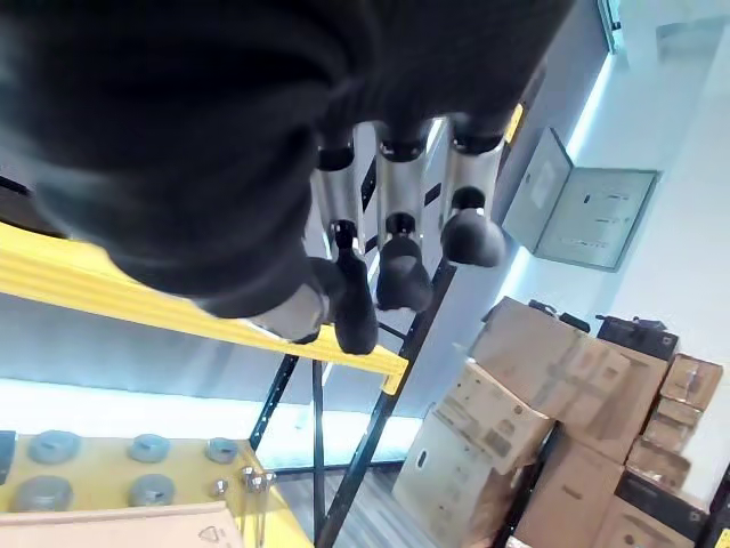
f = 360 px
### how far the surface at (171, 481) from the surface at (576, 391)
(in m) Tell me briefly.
Straight line: 1.25 meters.

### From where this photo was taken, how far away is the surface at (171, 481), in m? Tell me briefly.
Estimated at 0.71 meters.

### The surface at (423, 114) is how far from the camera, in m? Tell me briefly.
0.09 meters or so.

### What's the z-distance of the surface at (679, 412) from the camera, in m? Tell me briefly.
Close to 1.29 meters.

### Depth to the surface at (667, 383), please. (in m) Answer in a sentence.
I'd estimate 1.33 meters.

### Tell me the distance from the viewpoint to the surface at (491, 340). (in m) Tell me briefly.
About 1.30 meters from the camera.

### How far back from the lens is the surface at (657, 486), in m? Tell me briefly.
Estimated at 1.18 meters.

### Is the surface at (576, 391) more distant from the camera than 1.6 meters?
No

